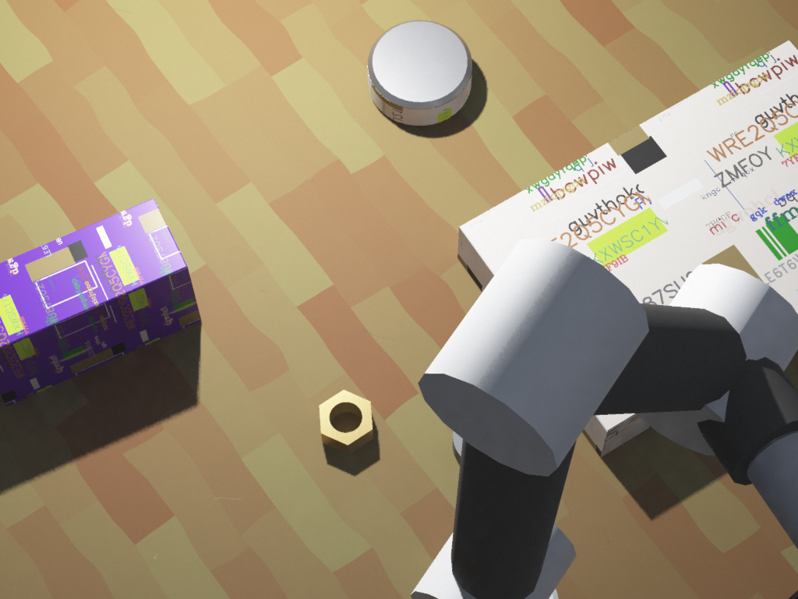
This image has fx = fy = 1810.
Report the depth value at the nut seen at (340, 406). about 1.36 m
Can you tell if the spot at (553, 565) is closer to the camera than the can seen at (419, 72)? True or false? true
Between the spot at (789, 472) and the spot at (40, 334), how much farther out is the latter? about 0.31 m
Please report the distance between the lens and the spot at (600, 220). about 1.38 m
